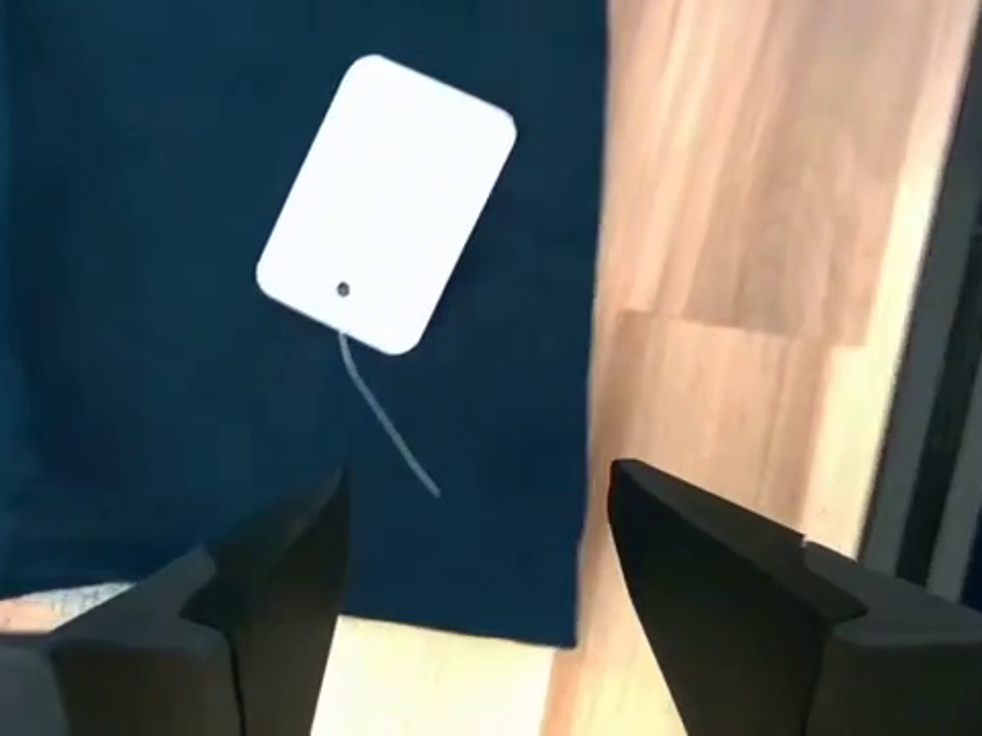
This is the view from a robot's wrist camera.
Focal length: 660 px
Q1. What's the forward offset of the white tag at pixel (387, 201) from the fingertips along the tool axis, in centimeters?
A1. About 3.6 cm

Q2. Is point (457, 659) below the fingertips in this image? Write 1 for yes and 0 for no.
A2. 1

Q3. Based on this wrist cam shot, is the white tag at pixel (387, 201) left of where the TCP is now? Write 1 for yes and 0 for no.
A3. 1

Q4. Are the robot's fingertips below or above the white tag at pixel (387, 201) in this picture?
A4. Below

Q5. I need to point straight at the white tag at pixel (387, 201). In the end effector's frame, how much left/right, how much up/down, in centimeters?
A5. Left: 1.7 cm, up: 4.3 cm

